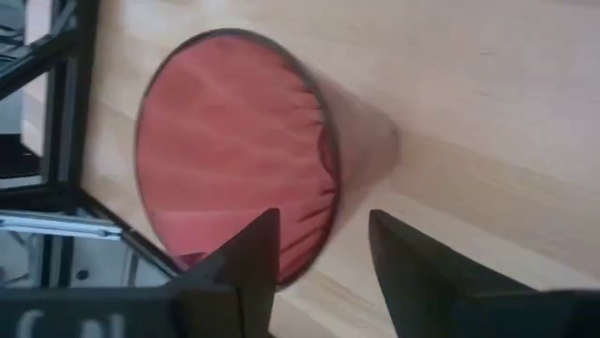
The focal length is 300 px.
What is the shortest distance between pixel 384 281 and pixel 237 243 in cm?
4.7

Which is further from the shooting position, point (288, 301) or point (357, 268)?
point (288, 301)

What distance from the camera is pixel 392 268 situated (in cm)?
8.4

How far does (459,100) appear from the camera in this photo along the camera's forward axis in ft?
0.649

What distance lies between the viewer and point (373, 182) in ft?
0.763

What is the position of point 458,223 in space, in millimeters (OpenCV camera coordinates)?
(109, 37, 208)

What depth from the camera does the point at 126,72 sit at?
0.362m

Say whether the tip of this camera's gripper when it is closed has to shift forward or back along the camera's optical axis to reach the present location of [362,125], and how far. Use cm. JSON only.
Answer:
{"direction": "forward", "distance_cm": 12.2}

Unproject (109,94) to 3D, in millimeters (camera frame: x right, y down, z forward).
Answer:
(-242, -96, 384)

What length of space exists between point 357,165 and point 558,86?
0.129 meters

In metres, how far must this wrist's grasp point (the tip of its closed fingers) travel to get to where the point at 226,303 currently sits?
0.070

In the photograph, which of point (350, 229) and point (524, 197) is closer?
point (524, 197)

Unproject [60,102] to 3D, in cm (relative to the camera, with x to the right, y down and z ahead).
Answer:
(-33.0, -9.3, 41.7)

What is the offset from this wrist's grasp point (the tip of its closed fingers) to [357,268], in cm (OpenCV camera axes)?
(3.7, 6.2, 13.9)

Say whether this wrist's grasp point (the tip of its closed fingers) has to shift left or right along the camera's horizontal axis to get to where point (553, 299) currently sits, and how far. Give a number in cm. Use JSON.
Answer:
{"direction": "right", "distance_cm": 2.2}

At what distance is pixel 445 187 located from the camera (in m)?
0.208

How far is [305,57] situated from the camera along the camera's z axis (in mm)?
247

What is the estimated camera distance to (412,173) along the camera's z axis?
21.8cm

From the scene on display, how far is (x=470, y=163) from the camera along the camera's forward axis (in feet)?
0.654

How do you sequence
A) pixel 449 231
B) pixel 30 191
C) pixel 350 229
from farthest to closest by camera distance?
pixel 30 191 → pixel 350 229 → pixel 449 231

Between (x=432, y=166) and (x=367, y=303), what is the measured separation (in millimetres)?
124

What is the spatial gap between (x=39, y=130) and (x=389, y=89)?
0.518 m

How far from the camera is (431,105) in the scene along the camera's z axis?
0.206 meters

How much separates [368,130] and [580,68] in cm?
12.4

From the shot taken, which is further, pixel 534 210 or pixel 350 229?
pixel 350 229

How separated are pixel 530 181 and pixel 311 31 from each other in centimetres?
18.5

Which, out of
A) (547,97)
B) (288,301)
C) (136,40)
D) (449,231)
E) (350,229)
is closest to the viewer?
(547,97)
